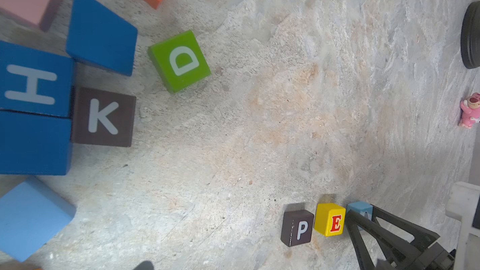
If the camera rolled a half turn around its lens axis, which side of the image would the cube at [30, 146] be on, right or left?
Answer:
right
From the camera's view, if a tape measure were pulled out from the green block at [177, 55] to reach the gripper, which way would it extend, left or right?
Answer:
right
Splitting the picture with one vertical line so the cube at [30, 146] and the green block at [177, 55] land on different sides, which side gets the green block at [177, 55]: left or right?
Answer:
right
